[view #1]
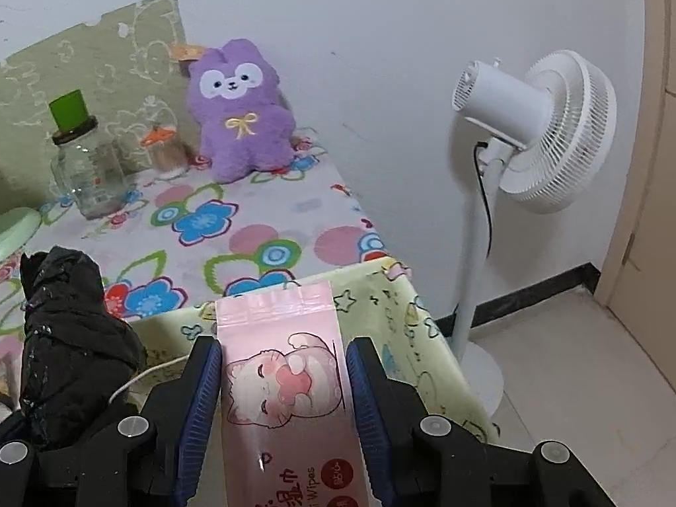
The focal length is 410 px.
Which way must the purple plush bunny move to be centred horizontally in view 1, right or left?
Right.
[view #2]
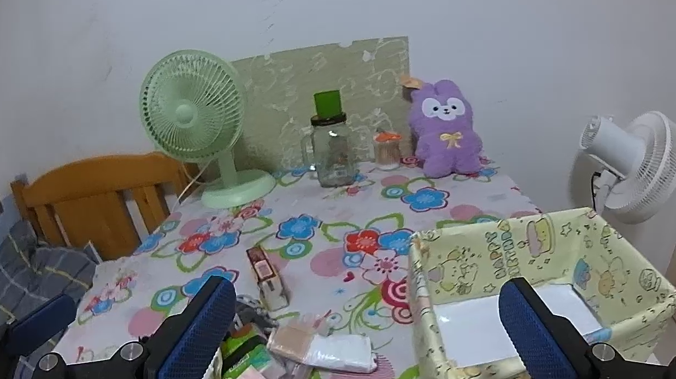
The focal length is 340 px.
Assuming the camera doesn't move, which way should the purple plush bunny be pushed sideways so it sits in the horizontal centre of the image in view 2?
Left.
